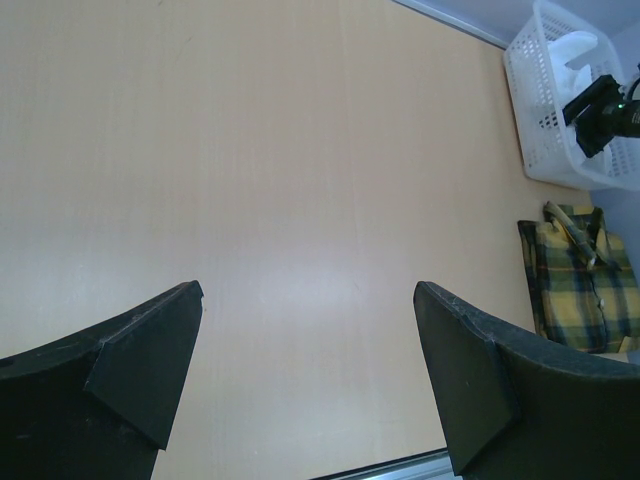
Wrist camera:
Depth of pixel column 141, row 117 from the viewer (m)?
0.416 meters.
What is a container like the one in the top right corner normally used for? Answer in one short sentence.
It is normally used for holding and carrying household items such as clothes.
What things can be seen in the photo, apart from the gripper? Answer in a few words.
White basket with items, plaid cloth, wooden surface, dark gripper-like object
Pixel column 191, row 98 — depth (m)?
0.448 meters.
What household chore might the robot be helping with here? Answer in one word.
Laundry
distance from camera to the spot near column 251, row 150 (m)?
0.467 meters.
